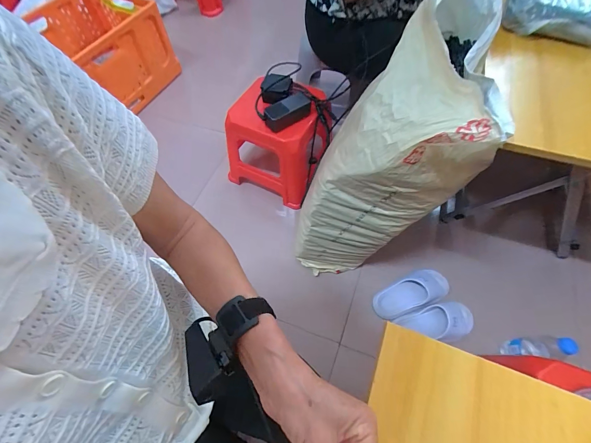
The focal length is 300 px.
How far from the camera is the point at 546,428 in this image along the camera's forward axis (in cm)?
30.1

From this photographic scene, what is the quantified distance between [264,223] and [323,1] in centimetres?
67.6

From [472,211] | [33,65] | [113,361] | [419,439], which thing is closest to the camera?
[33,65]

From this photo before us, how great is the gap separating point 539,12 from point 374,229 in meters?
0.58

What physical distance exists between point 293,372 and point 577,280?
42.32 inches

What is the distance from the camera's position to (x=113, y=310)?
0.25m

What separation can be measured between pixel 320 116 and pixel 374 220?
1.283 ft

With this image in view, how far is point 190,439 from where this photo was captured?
0.36 meters

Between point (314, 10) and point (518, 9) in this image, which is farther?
point (314, 10)

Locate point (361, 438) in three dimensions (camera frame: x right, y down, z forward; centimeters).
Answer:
(4.9, 16.0, 22.3)

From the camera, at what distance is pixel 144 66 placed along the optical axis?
1.13 meters

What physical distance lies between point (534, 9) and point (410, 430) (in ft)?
2.77

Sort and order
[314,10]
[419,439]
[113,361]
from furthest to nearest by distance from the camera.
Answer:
[314,10] → [419,439] → [113,361]

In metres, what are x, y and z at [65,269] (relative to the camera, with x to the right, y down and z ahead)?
(-0.154, 0.032, 0.203)

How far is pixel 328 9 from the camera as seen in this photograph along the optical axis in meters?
0.81

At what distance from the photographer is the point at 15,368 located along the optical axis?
0.19 metres

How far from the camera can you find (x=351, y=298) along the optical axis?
868 millimetres

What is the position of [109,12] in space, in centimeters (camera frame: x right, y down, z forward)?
(-65.6, -73.8, 106.7)

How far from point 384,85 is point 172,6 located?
4.111ft

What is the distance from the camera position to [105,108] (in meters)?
0.22

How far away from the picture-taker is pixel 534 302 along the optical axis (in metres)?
0.90

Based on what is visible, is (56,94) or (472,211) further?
(472,211)

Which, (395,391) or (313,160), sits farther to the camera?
(313,160)
